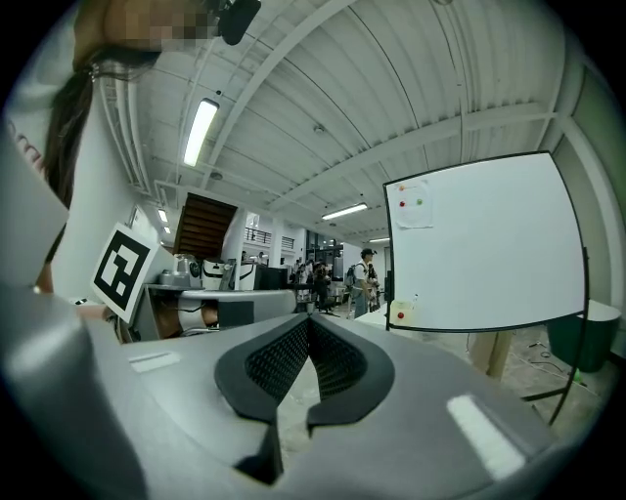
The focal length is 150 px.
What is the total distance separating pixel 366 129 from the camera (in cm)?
145.1

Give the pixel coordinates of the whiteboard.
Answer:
(478, 244)

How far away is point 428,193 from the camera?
2.160 ft

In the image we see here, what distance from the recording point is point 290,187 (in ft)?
9.113

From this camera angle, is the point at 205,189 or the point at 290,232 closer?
the point at 205,189

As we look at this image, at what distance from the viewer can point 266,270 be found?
9.103 ft

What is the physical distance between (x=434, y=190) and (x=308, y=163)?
6.384ft

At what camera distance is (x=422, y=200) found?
68.2 cm

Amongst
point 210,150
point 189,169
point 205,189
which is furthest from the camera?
point 205,189

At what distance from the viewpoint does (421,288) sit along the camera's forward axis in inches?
24.89

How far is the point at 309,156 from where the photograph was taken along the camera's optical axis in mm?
1989

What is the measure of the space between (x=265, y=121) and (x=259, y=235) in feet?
9.695

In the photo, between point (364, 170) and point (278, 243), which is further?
point (278, 243)

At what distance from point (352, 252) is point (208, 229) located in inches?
149.43

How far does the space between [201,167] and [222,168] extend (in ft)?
1.186

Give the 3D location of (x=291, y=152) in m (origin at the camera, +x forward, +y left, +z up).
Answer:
(1.914, 0.310, 1.363)

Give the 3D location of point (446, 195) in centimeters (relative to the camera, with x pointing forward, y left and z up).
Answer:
(59.4, -69.3, 26.8)

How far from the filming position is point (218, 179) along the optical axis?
74.45 inches
